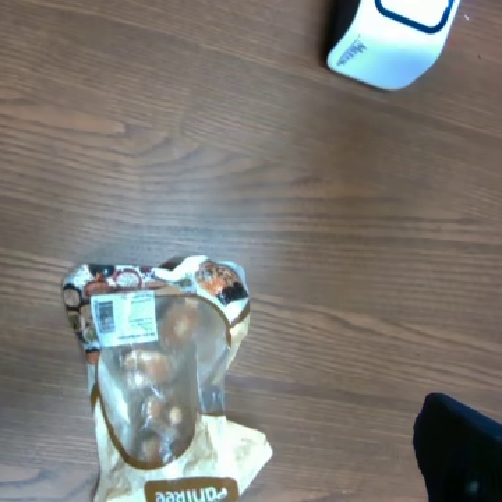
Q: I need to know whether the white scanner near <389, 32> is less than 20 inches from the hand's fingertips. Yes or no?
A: Yes
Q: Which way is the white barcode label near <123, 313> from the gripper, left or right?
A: Left
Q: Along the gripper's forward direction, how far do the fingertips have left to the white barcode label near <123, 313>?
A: 21.6 centimetres
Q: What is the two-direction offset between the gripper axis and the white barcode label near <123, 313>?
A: Left by 5.7 centimetres, down by 11.9 centimetres
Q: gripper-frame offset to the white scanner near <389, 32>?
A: Right by 16.1 centimetres, up by 7.2 centimetres, forward by 35.4 centimetres
